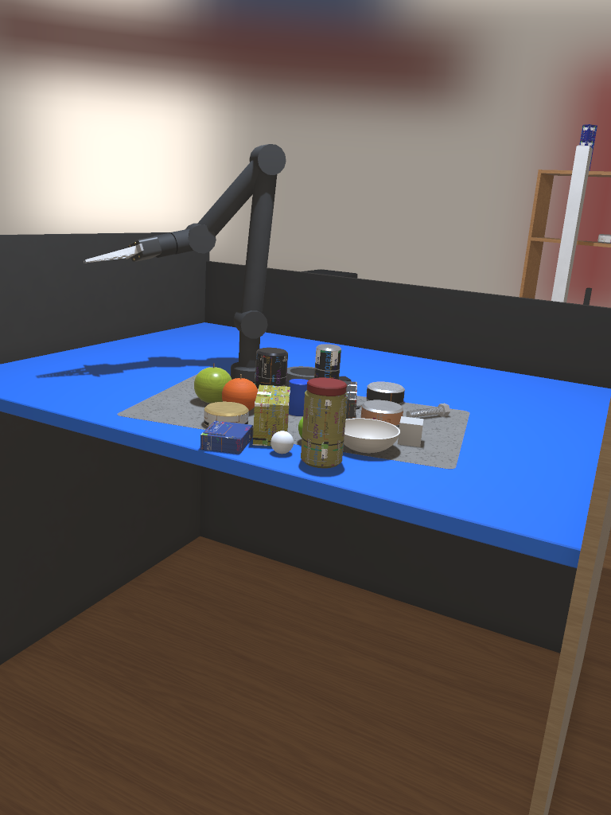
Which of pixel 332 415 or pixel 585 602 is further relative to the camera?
pixel 332 415

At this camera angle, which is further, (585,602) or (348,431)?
(348,431)

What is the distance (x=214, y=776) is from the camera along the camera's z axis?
5.082 feet

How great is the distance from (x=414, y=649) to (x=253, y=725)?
22.16 inches

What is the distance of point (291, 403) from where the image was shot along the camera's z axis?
4.668 feet

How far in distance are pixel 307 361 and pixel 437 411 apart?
0.53 metres

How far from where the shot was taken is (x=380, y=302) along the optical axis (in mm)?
2080

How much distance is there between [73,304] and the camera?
6.070 ft

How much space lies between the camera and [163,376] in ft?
5.47

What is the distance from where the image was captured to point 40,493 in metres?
1.87

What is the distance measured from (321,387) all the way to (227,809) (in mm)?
968

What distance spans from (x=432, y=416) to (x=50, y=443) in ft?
3.40

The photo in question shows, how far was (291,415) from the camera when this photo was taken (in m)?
1.43

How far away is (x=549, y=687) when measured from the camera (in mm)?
1914

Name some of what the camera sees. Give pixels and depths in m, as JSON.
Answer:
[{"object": "bowl", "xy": [369, 431], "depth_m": 1.306}]

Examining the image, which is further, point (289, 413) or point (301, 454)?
point (289, 413)

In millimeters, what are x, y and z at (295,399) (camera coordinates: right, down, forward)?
(-20, -15, 1416)

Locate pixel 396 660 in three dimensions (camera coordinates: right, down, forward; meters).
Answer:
(0.260, 0.723, 1.983)
